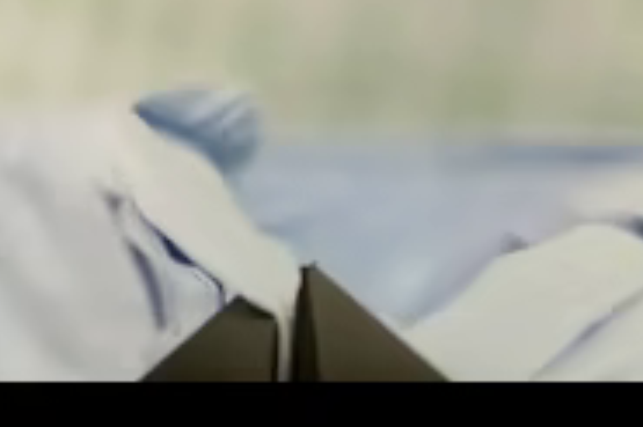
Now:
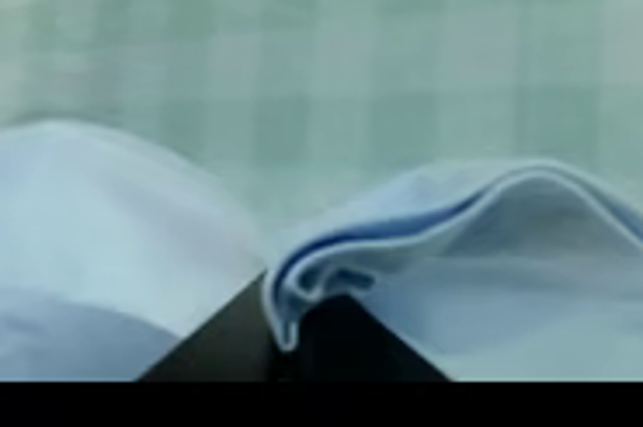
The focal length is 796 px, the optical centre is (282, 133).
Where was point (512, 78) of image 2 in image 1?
out of view
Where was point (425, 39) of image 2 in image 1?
out of view
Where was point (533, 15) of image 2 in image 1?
out of view
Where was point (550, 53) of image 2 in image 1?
out of view
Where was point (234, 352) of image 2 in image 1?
on the gripper
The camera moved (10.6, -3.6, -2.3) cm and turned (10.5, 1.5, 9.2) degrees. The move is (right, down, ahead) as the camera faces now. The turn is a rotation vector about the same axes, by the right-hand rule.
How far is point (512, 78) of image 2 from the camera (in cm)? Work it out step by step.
Same point in image 1: out of view, so can't triangulate
Depth by eye ≈ 37.3 cm
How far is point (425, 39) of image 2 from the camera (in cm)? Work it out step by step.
Same point in image 1: out of view, so can't triangulate
Depth by eye ≈ 40.4 cm
